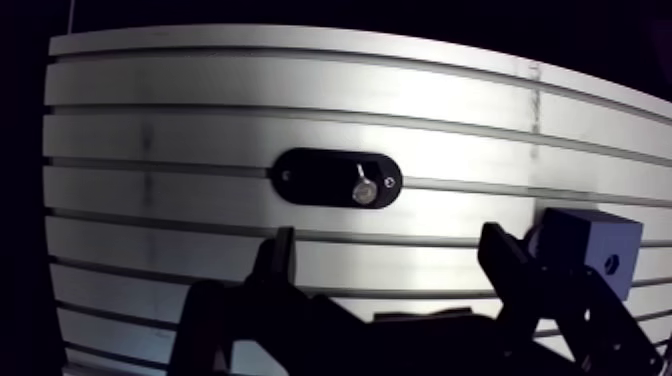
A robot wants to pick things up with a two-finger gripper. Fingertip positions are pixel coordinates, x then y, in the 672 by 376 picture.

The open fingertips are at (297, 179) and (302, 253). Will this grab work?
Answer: No

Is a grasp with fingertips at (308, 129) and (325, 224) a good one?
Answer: Yes

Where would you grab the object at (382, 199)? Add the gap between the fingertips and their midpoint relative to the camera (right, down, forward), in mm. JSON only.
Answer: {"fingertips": [[316, 228], [335, 123]], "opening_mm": 86, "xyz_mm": [3, -13, 309]}

